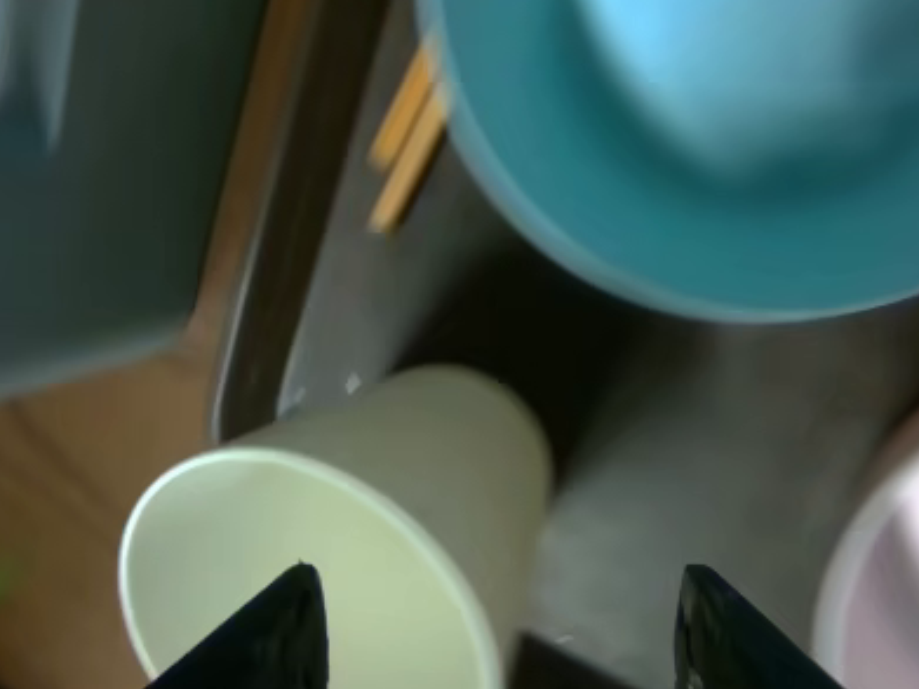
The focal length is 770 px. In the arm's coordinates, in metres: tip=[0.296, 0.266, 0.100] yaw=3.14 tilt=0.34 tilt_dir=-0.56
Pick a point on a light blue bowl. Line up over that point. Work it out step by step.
Light blue bowl: at (710, 250)
Spot straight below the gripper: (614, 388)
Offset right in the image ≈ 0.022 m
Offset up in the image ≈ 0.039 m
Image right, in the arm's axes = (cos(yaw), sin(yaw)) = (cos(3.14), sin(3.14)) = (-1.000, 0.002)
Image up, in the arm's axes = (-sin(yaw), cos(yaw)) = (-0.002, -1.000)
Move = offset right × image right + offset up × image up = 0.022 × (-1.000, 0.002) + 0.039 × (-0.002, -1.000) = (-0.022, -0.039) m
Goal = tip + move = (0.296, 0.266) + (-0.022, -0.039) = (0.274, 0.227) m
Distance to move = √((-0.022)² + (-0.039)²) = 0.045 m
Already lined up (within 0.02 m)? 0.045 ≥ 0.02, so no
